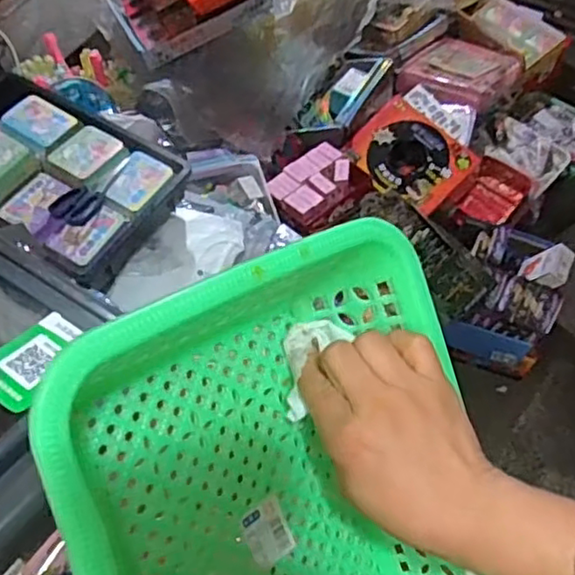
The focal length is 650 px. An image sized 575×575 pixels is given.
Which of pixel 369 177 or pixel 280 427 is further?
pixel 369 177

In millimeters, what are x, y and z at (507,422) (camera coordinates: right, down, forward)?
(535, 331, 1567)

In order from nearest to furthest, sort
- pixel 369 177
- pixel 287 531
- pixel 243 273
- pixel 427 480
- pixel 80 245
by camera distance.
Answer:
pixel 243 273 → pixel 427 480 → pixel 287 531 → pixel 80 245 → pixel 369 177

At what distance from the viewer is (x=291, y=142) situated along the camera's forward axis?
4.983ft

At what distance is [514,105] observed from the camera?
6.234 ft

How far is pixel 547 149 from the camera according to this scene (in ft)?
5.766

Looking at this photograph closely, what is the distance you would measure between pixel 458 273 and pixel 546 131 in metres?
0.812

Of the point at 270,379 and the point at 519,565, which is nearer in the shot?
the point at 519,565

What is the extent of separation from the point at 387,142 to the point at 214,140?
0.386 m

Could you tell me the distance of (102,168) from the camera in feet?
3.560

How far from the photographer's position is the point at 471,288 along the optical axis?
1318mm

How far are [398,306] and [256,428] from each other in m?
0.110

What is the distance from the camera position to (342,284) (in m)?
0.392

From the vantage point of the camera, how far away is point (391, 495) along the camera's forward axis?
325 mm

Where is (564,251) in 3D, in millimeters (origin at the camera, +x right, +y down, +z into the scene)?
(591, -75, 1404)

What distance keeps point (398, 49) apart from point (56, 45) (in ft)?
3.062

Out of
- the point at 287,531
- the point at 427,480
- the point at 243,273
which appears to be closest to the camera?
the point at 243,273

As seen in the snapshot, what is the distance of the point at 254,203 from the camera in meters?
1.376

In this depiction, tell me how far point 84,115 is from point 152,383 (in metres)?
0.925

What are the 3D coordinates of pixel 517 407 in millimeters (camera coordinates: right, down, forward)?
(558, 294, 1563)

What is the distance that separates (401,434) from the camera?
33.5cm

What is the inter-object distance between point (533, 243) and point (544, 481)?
55.2cm

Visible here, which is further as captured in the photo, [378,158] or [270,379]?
[378,158]
